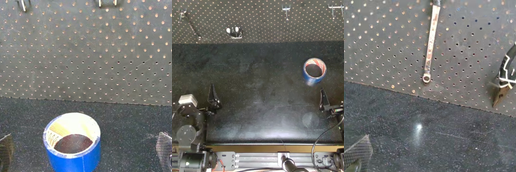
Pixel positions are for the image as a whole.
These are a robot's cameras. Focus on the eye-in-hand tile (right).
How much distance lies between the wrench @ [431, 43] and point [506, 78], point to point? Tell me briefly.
Just about 0.167m.
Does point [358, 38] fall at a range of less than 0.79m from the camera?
Yes
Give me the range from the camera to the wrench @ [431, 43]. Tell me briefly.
I'd say 0.318m.
